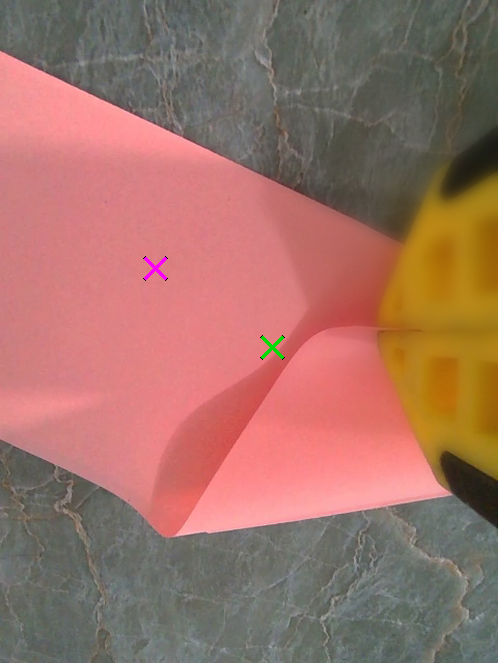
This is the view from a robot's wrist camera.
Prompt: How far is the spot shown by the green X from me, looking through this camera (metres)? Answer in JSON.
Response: {"estimate_m": 0.100}

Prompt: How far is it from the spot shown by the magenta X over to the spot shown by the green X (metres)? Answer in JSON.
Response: {"estimate_m": 0.034}

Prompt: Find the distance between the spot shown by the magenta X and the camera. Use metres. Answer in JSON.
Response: {"estimate_m": 0.097}

